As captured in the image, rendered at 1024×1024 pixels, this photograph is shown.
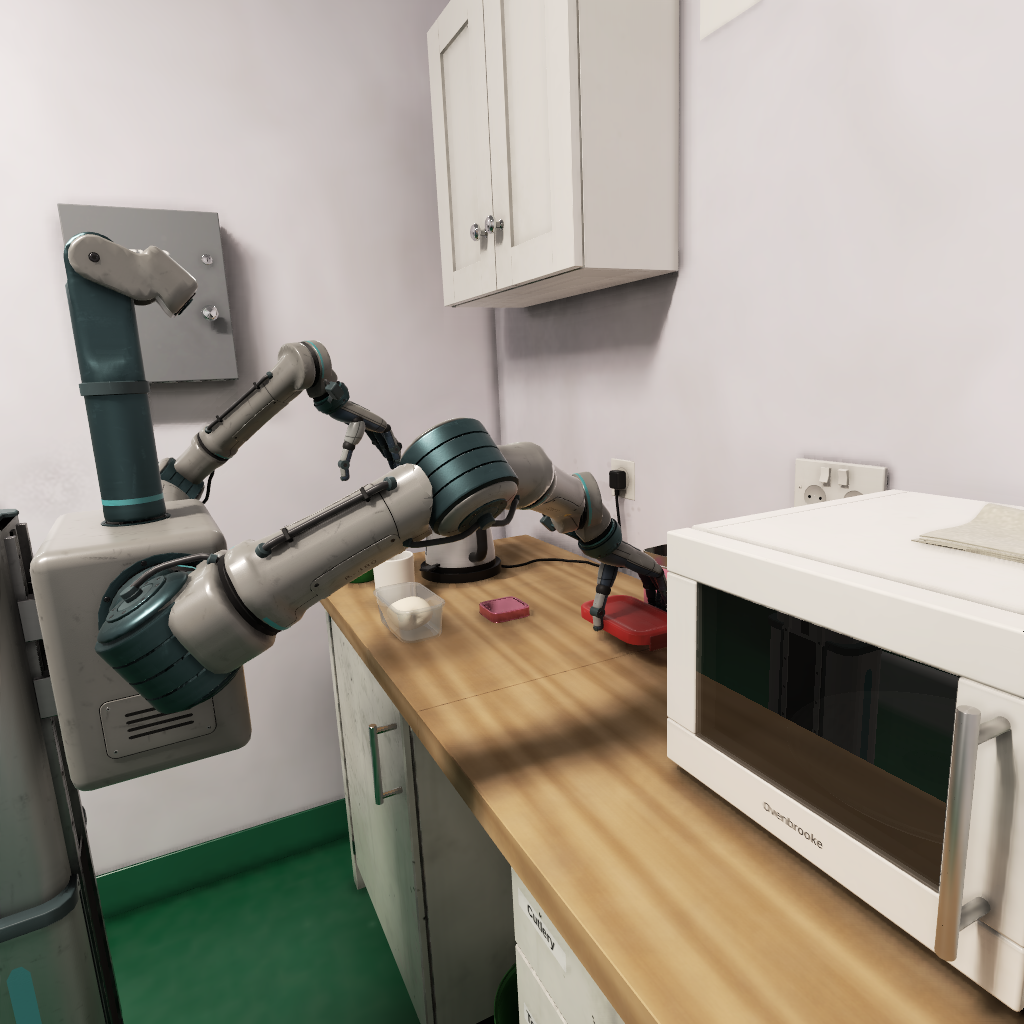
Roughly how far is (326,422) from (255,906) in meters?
1.237

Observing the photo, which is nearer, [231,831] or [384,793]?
[384,793]

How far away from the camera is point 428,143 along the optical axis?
5.707 feet

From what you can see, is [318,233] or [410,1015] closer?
[410,1015]

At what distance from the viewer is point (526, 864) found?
620 millimetres

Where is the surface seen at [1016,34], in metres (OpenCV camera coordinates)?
(0.534, -0.505, 0.711)

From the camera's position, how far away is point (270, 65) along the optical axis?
1551mm

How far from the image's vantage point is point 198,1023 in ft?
4.550

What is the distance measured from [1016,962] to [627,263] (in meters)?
1.030

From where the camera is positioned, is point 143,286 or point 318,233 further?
point 318,233

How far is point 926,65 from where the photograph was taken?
2.606 feet

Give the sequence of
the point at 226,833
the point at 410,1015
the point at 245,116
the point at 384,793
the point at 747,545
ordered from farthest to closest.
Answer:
the point at 226,833, the point at 245,116, the point at 410,1015, the point at 384,793, the point at 747,545

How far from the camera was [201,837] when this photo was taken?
5.765 ft

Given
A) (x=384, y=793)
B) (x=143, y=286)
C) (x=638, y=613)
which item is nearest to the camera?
(x=143, y=286)

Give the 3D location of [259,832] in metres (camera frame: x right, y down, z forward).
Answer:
(-0.683, 0.867, 1.817)

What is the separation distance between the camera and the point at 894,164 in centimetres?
84.3

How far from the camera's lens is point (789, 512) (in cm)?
72.9

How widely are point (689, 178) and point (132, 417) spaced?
0.963 meters

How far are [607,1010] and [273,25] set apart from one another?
1.927m

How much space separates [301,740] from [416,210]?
145.1 cm

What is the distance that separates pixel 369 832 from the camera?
1485mm

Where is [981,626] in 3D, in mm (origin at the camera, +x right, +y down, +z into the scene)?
(292, 71, 418)

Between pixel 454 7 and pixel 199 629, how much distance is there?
1.415 m
